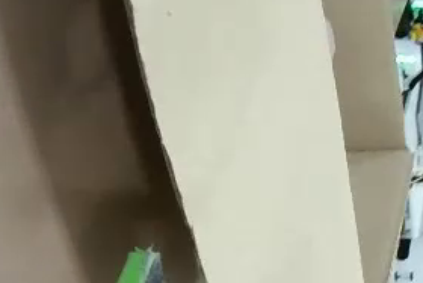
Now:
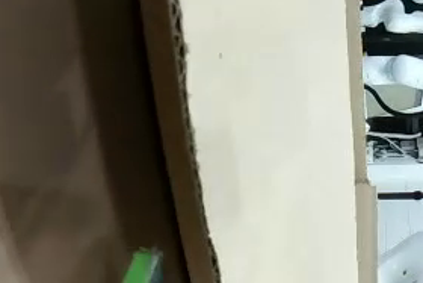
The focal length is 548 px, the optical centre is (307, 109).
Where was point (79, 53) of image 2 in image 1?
[99, 27]
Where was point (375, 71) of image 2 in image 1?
out of view
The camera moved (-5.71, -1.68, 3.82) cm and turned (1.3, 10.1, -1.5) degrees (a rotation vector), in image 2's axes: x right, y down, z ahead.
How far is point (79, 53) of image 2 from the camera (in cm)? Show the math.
In image 1: (99, 27)
Lens distortion: too large to triangulate
Estimated depth ≈ 19.4 cm
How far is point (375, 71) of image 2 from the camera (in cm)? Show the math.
In image 1: out of view, so can't triangulate
Estimated depth ≈ 207.1 cm
